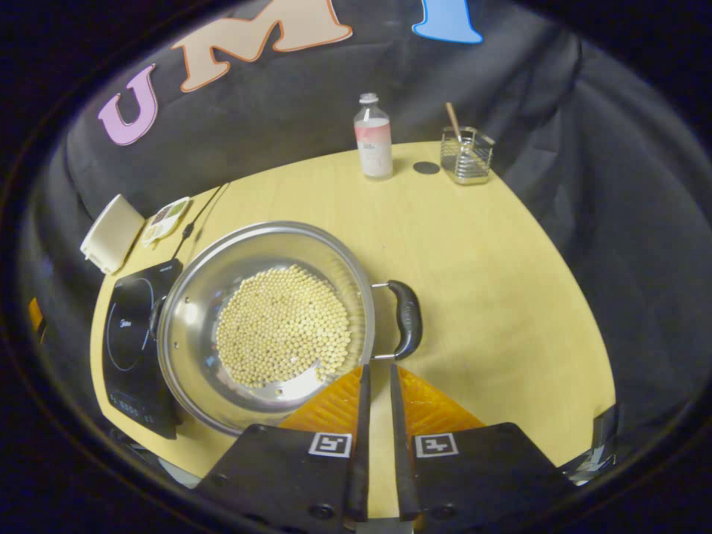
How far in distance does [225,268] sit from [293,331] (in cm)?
13.7

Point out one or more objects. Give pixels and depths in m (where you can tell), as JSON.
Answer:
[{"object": "wire basket", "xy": [466, 153]}, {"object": "small dark disc", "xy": [425, 167], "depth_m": 0.441}, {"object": "clear bottle", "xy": [373, 138]}]

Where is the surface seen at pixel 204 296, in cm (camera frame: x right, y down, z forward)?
(-21.5, 4.4, 28.4)

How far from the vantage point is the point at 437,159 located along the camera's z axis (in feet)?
1.51

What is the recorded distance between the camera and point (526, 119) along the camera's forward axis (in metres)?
0.39

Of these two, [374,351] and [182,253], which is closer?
[374,351]

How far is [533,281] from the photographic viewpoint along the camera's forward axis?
256mm

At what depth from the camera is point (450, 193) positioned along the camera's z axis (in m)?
0.38

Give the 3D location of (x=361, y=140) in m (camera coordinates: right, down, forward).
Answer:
(0.003, -0.247, 0.357)

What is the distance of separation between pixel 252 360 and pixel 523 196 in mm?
842

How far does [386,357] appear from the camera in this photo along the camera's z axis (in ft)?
0.77

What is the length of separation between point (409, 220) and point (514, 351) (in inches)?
10.13

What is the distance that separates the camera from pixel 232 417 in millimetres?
176

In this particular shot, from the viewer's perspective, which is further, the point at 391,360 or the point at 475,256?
the point at 475,256

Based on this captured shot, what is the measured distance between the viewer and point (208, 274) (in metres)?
0.28

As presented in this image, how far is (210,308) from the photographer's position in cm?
28.9

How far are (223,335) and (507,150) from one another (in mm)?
799

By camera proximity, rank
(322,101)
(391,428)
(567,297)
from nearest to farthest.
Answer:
(391,428) < (567,297) < (322,101)
